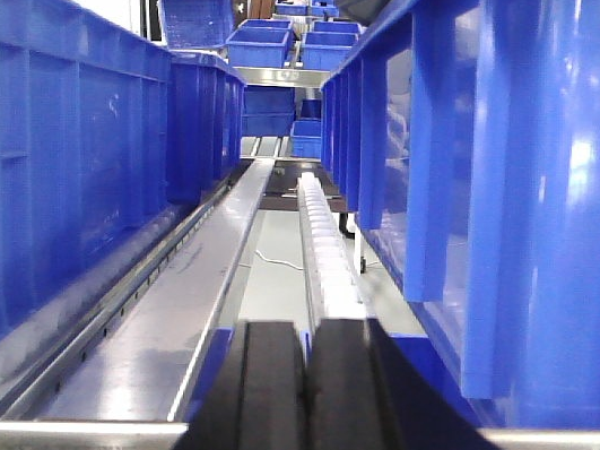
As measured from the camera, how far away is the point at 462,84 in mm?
230

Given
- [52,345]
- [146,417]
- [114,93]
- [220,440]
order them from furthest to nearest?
[114,93], [52,345], [146,417], [220,440]

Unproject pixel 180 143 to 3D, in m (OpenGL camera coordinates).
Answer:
(-0.136, 0.092, -0.633)

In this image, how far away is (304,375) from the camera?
9.3 centimetres

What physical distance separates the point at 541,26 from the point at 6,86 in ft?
0.719

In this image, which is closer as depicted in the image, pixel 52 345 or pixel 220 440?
pixel 220 440

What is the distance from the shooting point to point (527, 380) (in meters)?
0.193

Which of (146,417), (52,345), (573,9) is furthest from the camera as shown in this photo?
(52,345)

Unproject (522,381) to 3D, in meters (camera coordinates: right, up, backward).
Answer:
(0.076, -0.053, -0.196)

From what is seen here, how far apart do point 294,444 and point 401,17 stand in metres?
0.270

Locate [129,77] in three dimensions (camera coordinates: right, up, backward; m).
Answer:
(-0.132, 0.114, -0.433)

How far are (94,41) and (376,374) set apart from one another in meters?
0.317

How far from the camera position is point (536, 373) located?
7.54 inches

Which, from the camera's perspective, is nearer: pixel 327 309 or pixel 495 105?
pixel 495 105

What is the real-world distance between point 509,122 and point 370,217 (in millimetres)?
286

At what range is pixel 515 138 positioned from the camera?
7.39 inches

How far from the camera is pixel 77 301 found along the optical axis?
1.114ft

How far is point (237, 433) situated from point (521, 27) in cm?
15.2

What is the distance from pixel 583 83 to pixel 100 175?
312mm

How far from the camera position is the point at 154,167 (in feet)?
1.765

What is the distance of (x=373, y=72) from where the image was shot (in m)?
0.434

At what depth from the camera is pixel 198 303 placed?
1.046ft

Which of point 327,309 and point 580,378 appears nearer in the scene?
point 580,378
